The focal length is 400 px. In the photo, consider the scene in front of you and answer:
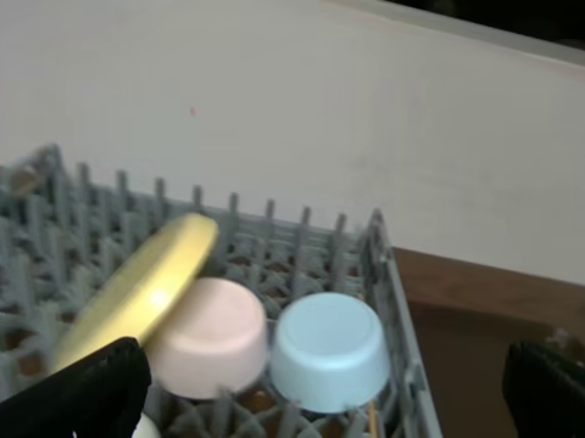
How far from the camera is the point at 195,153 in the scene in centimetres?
66.0

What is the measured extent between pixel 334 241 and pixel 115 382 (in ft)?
1.725

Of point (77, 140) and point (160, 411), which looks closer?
point (160, 411)

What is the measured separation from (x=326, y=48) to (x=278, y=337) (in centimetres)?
41.8

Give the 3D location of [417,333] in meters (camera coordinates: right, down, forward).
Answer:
(0.166, 0.153, 0.514)

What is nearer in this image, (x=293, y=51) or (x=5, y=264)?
(x=5, y=264)

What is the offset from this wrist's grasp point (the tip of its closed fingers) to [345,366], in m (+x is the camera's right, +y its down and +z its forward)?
(0.039, 0.090, 0.232)

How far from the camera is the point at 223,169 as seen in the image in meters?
0.667

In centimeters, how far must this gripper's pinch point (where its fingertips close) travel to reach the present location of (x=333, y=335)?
26.8

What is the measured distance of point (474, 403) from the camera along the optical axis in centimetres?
43.2

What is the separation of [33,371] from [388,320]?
35.0 centimetres

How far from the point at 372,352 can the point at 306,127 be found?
1.273 ft

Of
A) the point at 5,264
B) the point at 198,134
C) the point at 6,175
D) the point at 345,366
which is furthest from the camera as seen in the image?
the point at 198,134

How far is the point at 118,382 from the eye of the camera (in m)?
0.086

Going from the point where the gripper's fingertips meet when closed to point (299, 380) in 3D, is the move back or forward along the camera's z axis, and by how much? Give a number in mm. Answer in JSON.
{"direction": "forward", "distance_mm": 239}

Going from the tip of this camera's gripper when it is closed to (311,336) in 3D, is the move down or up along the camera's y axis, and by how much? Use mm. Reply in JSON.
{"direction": "down", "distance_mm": 71}

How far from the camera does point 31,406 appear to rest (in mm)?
64

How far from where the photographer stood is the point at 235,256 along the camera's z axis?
1.896ft

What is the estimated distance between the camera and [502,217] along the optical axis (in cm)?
65.7

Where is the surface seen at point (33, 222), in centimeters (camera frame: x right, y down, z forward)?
(-33.9, 0.4, 54.0)

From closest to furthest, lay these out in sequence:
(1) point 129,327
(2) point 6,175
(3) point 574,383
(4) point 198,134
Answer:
(3) point 574,383
(1) point 129,327
(2) point 6,175
(4) point 198,134

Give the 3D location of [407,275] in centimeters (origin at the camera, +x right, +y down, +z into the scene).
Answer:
(18.7, 9.1, 62.8)

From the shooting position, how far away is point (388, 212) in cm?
67.3

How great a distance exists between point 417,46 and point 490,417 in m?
0.490

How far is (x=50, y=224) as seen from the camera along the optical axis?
1.831 feet

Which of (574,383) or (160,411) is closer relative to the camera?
(574,383)

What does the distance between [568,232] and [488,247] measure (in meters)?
0.139
